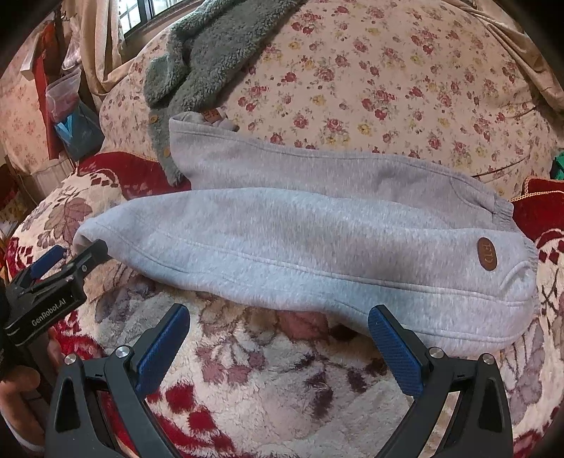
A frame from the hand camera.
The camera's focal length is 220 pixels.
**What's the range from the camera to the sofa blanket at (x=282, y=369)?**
0.161 meters

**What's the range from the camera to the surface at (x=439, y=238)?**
0.158 meters

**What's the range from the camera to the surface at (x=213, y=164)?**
0.330 meters

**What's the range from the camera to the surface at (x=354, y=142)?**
0.343 meters

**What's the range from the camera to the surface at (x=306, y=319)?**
0.191 meters

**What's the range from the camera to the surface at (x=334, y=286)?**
0.194 meters

